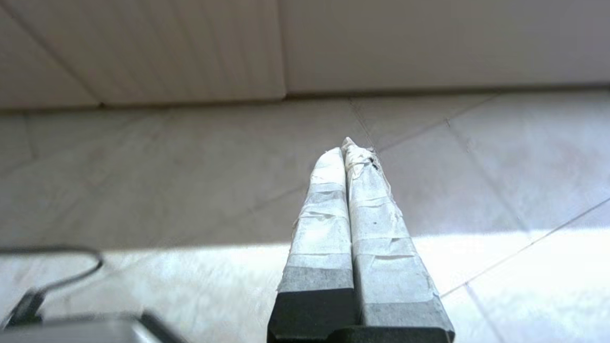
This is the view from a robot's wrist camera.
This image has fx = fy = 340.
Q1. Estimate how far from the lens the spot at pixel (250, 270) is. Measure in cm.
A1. approx. 70.3 centimetres

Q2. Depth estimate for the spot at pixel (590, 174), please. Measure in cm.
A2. approx. 76.8 centimetres

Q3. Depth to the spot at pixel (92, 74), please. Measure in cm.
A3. approx. 70.2 centimetres

